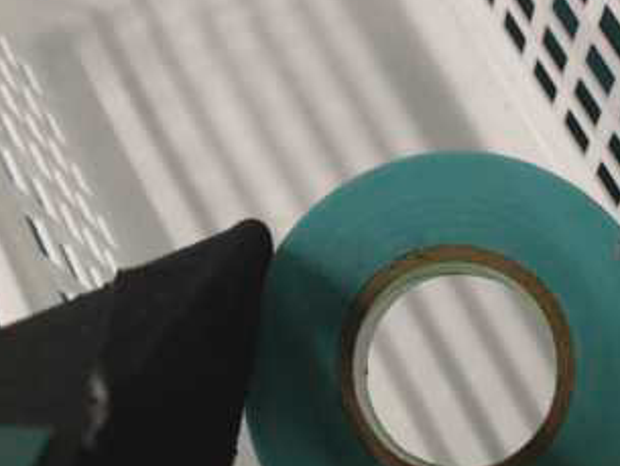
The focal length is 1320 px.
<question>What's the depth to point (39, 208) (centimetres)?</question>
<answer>Approx. 24.0 centimetres.</answer>
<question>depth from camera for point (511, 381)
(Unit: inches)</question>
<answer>Approx. 12.4 inches.</answer>
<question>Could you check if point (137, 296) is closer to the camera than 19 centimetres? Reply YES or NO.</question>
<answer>YES.</answer>
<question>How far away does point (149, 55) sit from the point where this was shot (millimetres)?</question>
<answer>Approx. 355 millimetres.</answer>
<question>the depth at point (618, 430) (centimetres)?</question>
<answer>Approx. 14.4 centimetres.</answer>
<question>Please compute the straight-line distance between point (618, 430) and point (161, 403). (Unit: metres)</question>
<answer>Approx. 0.056 metres.</answer>
